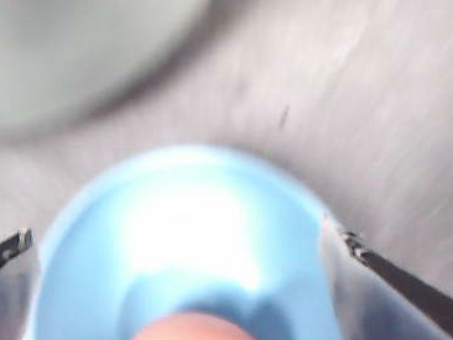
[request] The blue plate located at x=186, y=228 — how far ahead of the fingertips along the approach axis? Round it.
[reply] 10 centimetres.
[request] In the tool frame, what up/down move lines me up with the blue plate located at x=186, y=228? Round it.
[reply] Down 5 centimetres.
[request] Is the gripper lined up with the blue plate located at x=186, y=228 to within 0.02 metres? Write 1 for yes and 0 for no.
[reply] 0
